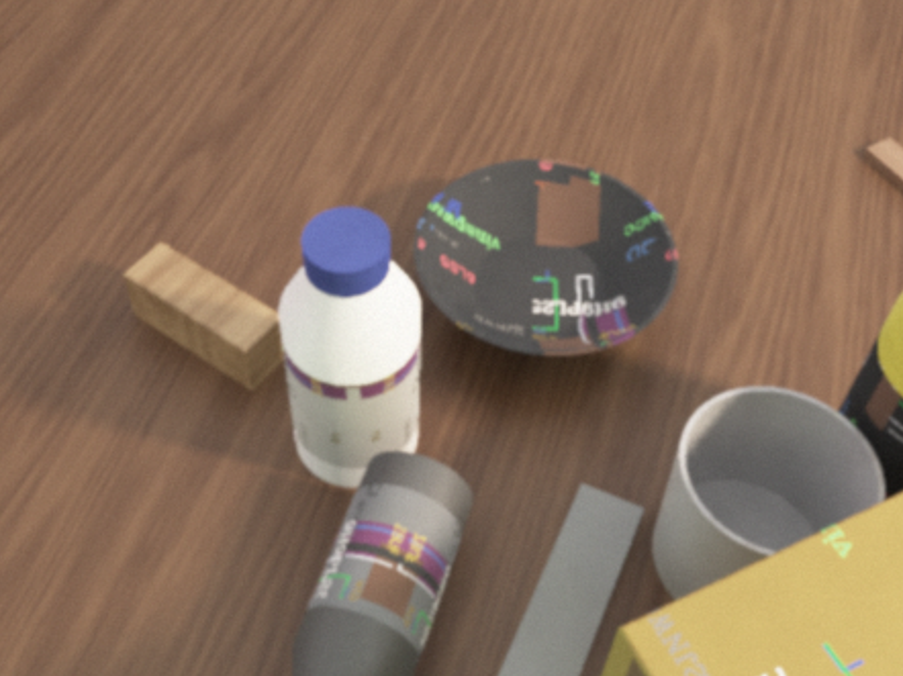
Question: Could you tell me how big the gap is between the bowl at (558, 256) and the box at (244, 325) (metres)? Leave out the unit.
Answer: 0.061

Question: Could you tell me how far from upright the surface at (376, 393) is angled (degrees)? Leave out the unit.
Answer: 0

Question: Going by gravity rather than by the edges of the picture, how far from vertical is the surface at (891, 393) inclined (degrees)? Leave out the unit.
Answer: 0

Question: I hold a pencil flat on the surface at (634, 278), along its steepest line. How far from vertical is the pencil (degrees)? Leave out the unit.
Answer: 48

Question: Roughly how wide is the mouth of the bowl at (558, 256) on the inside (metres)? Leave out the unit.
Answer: 0.110

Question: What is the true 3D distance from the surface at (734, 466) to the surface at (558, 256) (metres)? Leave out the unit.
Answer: 0.130

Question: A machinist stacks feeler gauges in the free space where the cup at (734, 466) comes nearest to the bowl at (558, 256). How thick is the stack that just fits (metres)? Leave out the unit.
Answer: 0.055

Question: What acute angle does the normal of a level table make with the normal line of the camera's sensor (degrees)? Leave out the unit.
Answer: 37

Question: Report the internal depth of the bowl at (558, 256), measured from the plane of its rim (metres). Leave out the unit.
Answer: 0.024

